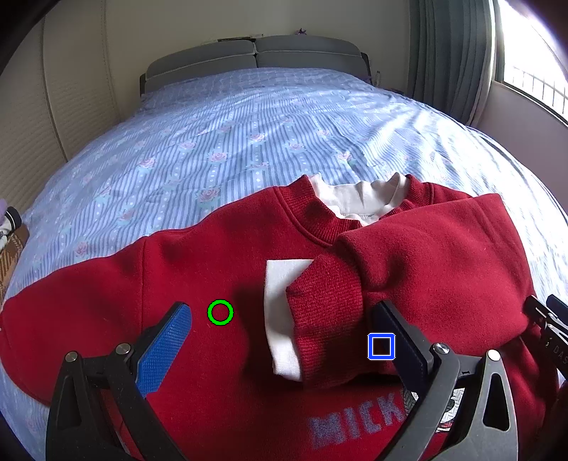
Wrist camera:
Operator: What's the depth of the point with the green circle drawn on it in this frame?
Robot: 122 millimetres
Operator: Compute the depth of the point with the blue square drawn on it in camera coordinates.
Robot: 86 millimetres
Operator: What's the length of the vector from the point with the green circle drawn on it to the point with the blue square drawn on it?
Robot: 91 millimetres
